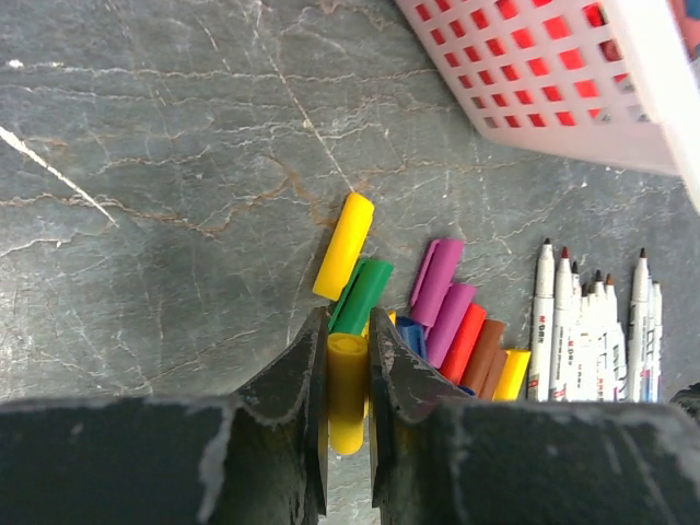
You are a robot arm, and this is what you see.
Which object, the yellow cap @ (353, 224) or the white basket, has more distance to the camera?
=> The yellow cap
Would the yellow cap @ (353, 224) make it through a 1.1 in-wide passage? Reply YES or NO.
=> YES
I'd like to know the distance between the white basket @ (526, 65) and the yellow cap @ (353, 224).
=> 3 in
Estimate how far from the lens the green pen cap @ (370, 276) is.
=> 7 in
